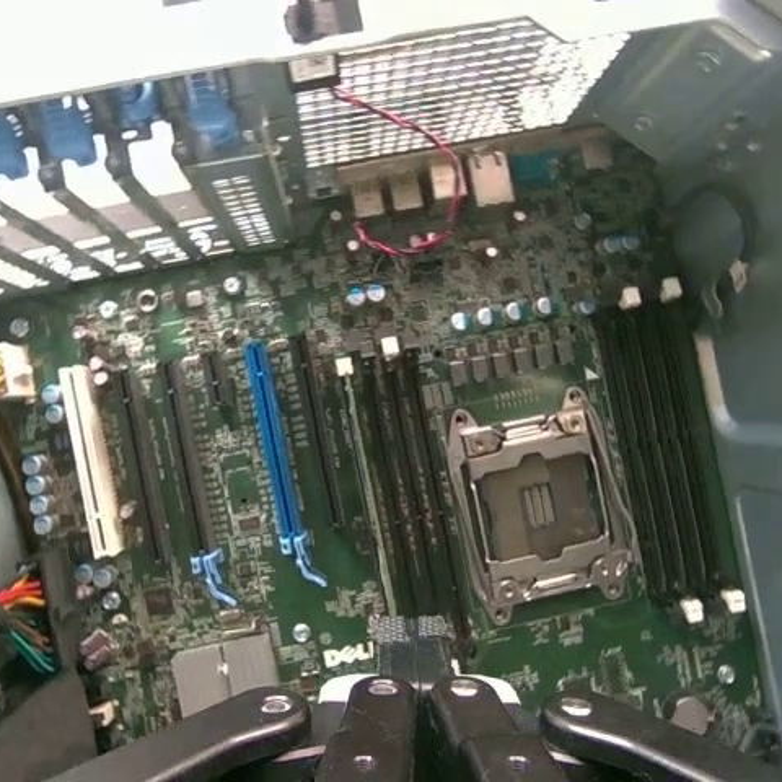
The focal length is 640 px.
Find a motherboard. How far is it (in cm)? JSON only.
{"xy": [258, 419], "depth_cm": 29.3}
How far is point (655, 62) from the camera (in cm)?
21.7
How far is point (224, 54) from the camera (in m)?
0.154
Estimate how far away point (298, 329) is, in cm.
30.3
